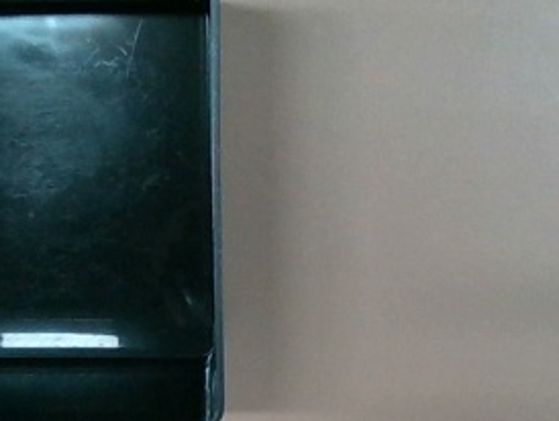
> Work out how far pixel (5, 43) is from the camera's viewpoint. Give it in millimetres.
Around 483 millimetres.
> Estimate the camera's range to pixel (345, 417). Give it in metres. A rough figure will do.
Around 0.52 metres.
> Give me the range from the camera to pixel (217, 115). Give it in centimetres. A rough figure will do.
Around 39 centimetres.
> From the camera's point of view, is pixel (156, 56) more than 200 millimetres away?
Yes.
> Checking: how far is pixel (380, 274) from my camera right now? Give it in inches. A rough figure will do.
Around 20 inches.
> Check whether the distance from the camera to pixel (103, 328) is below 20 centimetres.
No.
